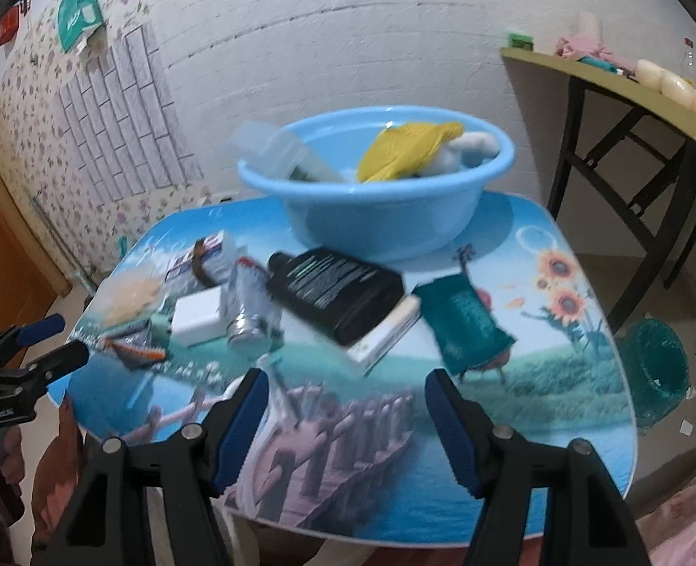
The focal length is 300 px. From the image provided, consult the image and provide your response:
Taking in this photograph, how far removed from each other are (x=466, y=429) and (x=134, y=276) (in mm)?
397

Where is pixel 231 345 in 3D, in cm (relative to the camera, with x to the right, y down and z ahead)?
(-8.0, 4.2, 18.8)

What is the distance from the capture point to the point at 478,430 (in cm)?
7.3

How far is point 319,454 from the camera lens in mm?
148

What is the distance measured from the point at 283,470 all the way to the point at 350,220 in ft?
0.555

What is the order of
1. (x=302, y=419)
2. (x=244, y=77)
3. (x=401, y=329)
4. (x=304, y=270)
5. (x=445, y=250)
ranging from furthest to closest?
(x=244, y=77)
(x=445, y=250)
(x=304, y=270)
(x=401, y=329)
(x=302, y=419)

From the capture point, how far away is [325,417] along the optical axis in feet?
0.541

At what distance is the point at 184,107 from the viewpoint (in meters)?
0.657

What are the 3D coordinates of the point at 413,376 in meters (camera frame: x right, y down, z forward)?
(0.042, 0.059, 0.178)

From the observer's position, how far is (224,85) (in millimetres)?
616

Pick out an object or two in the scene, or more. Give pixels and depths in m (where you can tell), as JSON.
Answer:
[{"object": "green bin", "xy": [658, 372]}, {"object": "black bottle", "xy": [336, 291], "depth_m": 0.181}, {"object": "blue basin", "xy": [380, 207]}, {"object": "green pouch", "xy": [464, 327], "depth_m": 0.188}, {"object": "clear container", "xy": [279, 151]}]

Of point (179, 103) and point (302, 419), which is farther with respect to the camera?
point (179, 103)

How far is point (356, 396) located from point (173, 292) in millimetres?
203

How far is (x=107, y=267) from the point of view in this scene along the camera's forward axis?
1240 mm

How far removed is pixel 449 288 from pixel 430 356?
0.060m

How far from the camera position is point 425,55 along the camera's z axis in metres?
0.529

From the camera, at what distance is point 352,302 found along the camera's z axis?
0.168m

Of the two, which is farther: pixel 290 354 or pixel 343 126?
pixel 343 126
